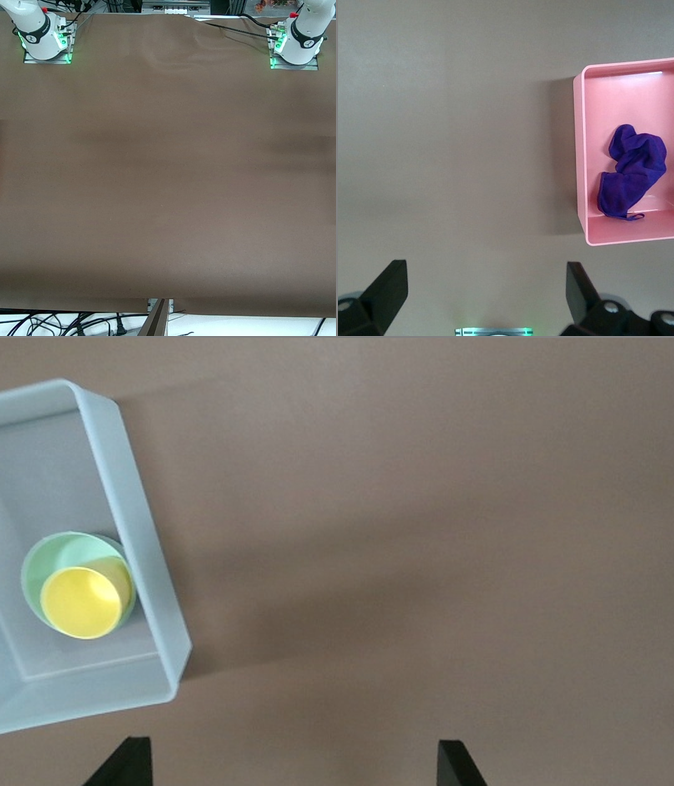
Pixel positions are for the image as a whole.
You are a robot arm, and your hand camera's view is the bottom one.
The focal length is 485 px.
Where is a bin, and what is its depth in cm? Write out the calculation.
Location: (129, 497)
Edges: (6, 392), (70, 719)
Span in pixels = sqrt((70 - 6)**2 + (719 - 392)**2) = 333 px
True span ~ 32.4 cm
Distance from the camera = focal length * true span / span in pixels = 485 * 32.4 / 333 = 47.2 cm
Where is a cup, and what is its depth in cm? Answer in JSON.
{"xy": [85, 600], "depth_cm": 49.9}
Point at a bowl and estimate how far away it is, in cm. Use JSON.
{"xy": [49, 557], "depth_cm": 54.7}
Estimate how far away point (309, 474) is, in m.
0.538
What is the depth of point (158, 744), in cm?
63.0
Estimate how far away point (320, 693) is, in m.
0.612
